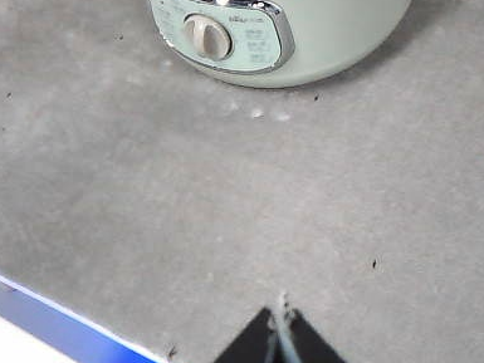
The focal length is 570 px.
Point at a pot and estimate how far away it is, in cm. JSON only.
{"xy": [289, 23], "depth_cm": 42.1}
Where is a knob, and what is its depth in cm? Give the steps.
Position in the image: (208, 37)
Opposite edges: (187, 17), (226, 56)
Size in the image = √((226 - 187)² + (56 - 17)²) = 55 px
Actual size ≈ 4.0 cm
Depth = focal length × actual size / size in the image = 570 × 4.0 / 55 = 41.5 cm
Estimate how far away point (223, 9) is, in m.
0.410
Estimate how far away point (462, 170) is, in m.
0.446
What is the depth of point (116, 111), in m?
0.523
